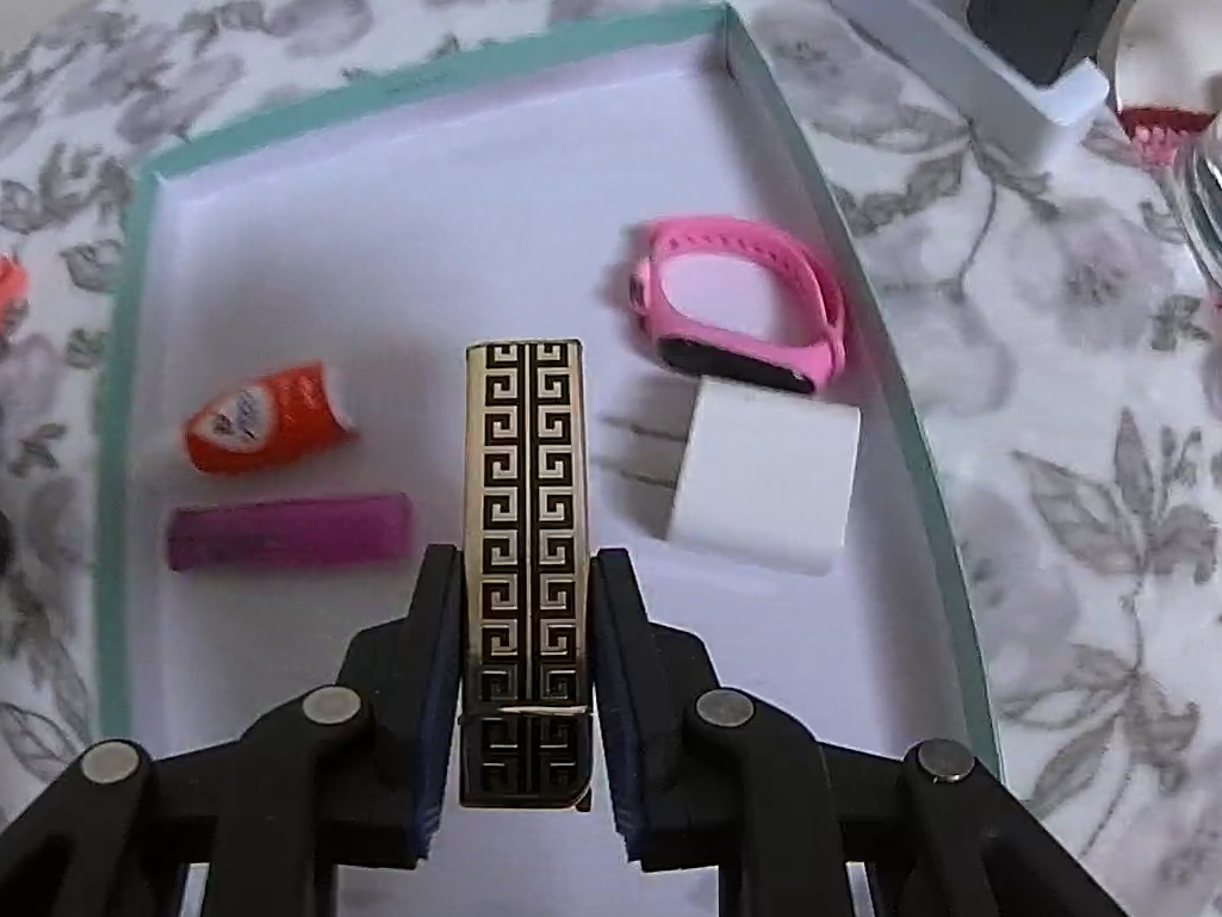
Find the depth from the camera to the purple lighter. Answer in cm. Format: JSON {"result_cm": 19.8}
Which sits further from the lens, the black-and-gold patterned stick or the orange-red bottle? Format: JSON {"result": "orange-red bottle"}
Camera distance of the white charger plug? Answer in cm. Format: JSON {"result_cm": 16.4}
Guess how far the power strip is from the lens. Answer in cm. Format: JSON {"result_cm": 20.6}
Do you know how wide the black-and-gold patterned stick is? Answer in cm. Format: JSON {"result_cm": 1.9}
